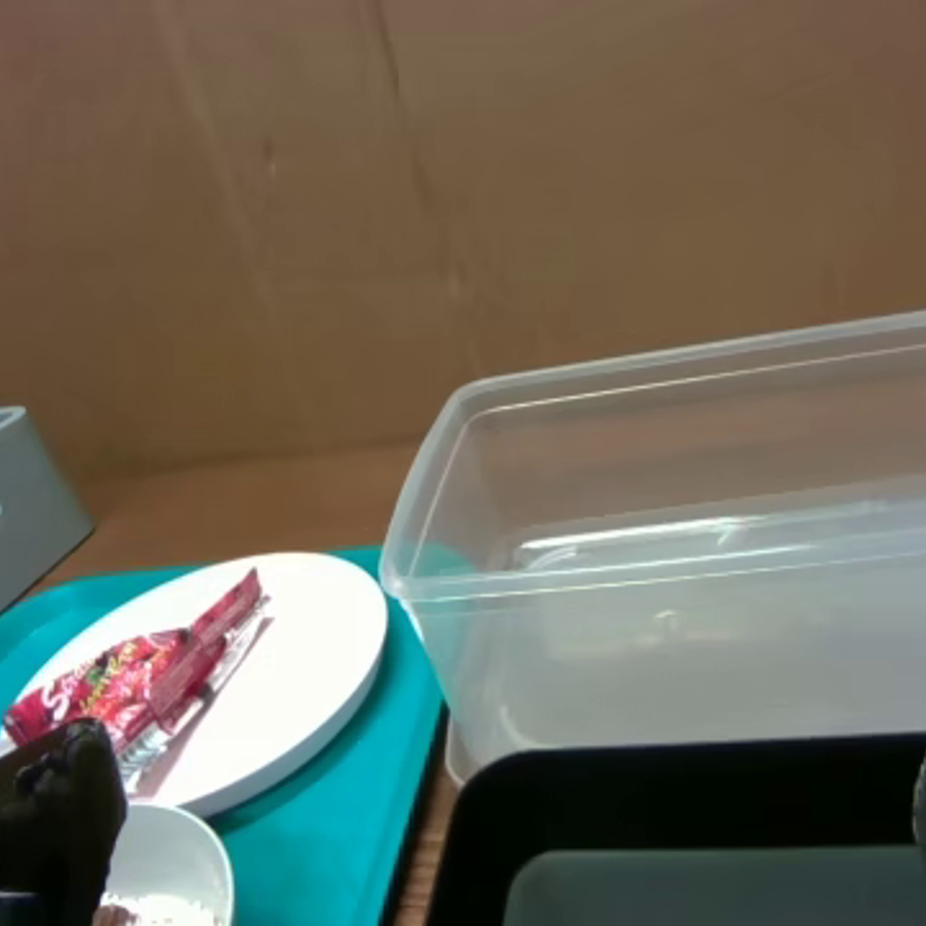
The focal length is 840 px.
Left or right: which way does the bowl at (171,862) travel to reach the teal tray at (312,837) in this shot?
right
Considering only the image's vertical axis, to reach the pale round plate at (297,690), which way does the teal tray at (312,837) need to move?
up
If the gripper wants to line up with the pale round plate at (297,690), which way should it move laterally?
left
